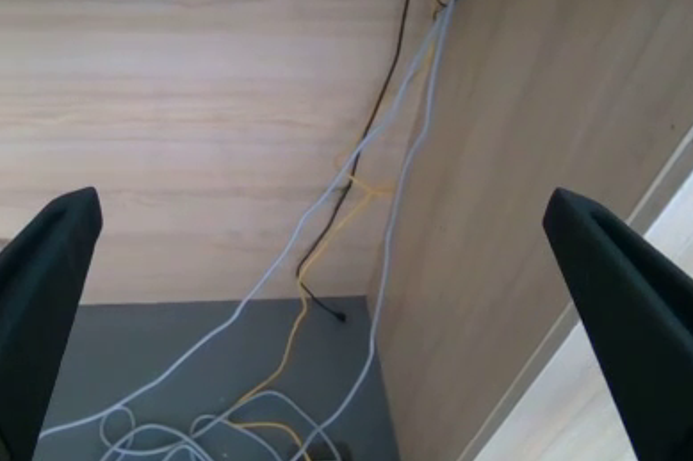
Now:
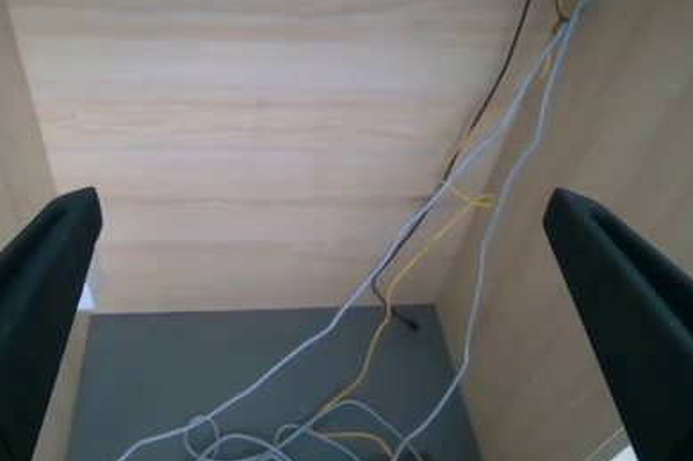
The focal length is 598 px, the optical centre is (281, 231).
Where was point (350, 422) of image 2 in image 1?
[266, 413]
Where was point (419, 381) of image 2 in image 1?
[341, 373]
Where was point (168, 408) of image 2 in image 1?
[86, 397]
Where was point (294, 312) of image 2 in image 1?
[222, 304]
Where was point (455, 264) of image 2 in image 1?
[377, 255]
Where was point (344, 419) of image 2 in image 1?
[261, 409]
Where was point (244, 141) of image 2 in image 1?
[145, 131]
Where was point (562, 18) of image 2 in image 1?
[441, 5]
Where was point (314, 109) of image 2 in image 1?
[210, 99]
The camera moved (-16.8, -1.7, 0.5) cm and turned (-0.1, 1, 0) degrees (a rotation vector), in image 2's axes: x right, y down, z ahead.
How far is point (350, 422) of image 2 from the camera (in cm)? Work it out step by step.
Same point in image 1: (266, 413)
Lens distortion: small
With the camera's turn undone = (266, 413) rotated by (0.1, -1, 0) degrees = (256, 412)
Disparity in x = 256 - 350 = -94 px
Pixels from centre = 256 - 281 = -25 px
Depth = (focal length × move right - pixels from centre × move ahead) / disparity = (598 × (-16.8) - (-25) × 0.5) / (-94) = (-10046.4 - (-12.5)) / (-94) = -10033.9 / (-94) = 106.7 cm
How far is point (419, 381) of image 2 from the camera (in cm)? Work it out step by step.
Same point in image 1: (341, 373)
Lens distortion: small
With the camera's turn undone = (341, 373) rotated by (0.1, -1, 0) degrees = (330, 372)
Disparity in x = 330 - 419 = -89 px
Pixels from centre = 330 - 281 = 49 px
Depth = (focal length × move right - pixels from centre × move ahead) / disparity = (598 × (-16.8) - 49 × 0.5) / (-89) = (-10046.4 - 24.5) / (-89) = -10070.9 / (-89) = 113.2 cm
